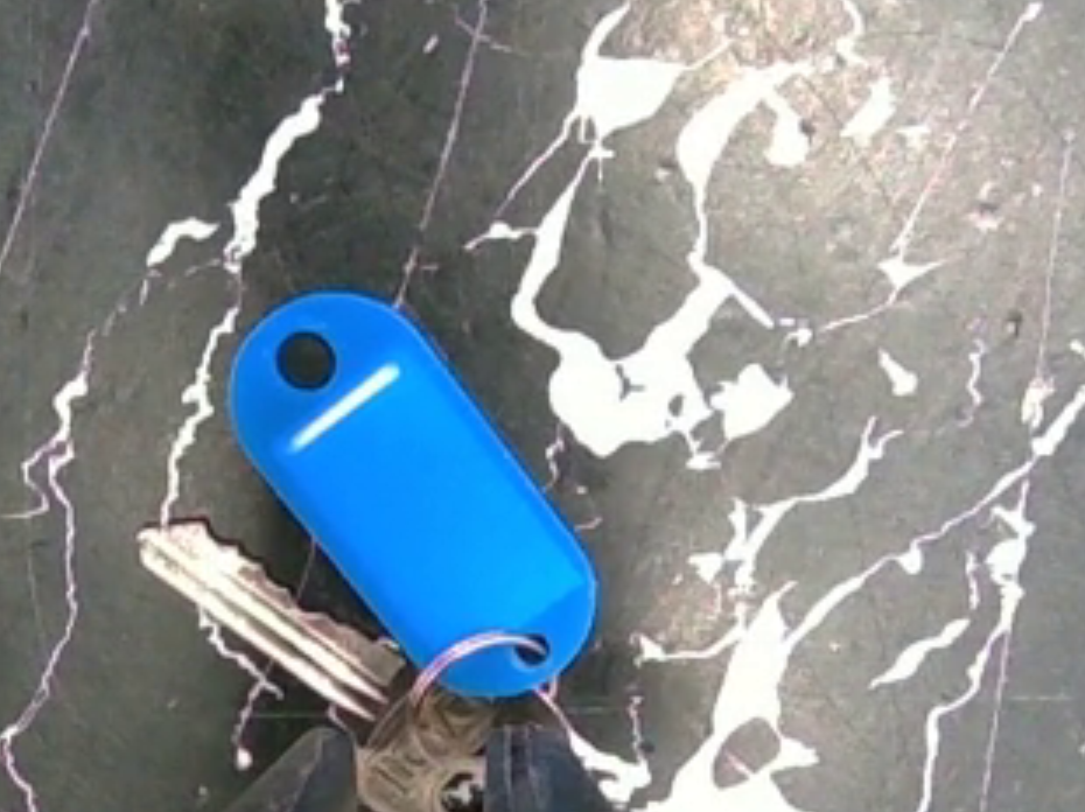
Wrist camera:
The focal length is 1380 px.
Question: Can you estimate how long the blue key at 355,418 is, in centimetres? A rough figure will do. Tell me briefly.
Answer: The longest side of the blue key at 355,418 is approximately 5cm.

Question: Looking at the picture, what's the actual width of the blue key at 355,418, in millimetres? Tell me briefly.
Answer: The width of the blue key at 355,418 is 21mm.

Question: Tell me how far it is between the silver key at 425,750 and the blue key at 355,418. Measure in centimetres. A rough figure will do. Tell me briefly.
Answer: The straight-line distance between the silver key at 425,750 and the blue key at 355,418 is 4cm.

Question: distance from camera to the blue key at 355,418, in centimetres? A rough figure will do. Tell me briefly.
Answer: The distance from the camera to the blue key at 355,418 is 14cm.

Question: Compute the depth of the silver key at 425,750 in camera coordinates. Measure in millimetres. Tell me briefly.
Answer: The silver key at 425,750 has a depth from the camera of 156mm.

